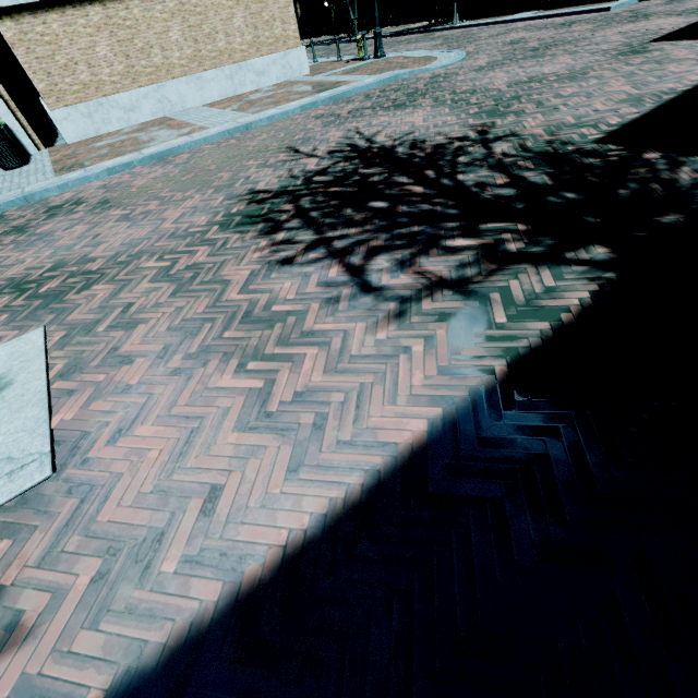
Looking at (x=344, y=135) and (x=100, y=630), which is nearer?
(x=100, y=630)

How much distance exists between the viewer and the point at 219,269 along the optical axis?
3762 millimetres

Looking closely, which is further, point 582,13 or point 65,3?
point 582,13

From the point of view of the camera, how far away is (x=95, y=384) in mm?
2744

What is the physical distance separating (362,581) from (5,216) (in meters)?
9.11

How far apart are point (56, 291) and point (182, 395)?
284 cm

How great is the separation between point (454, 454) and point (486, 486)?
22 centimetres

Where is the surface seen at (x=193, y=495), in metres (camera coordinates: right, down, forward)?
(-0.86, 0.81, 1.94)

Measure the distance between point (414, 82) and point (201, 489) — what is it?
1174 cm

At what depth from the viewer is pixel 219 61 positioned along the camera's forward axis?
1254 cm

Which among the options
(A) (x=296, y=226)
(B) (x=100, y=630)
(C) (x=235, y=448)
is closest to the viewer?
(B) (x=100, y=630)

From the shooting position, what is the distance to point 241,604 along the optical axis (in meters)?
1.53

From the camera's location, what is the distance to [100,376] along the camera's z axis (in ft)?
9.17

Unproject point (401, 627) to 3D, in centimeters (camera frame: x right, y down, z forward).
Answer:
(21, 111, 139)

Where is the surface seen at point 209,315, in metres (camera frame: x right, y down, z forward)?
(-1.26, -0.30, 3.17)

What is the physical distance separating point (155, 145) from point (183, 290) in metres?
7.30

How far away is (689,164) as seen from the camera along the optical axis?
12.4 feet

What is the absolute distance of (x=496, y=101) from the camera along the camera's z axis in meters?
6.89

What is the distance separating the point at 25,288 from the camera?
166 inches

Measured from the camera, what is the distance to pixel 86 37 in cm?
1042

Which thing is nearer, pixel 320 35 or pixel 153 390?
pixel 153 390

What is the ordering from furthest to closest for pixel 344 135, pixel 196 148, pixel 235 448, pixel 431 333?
pixel 196 148 → pixel 344 135 → pixel 431 333 → pixel 235 448

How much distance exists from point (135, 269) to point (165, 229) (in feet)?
3.49
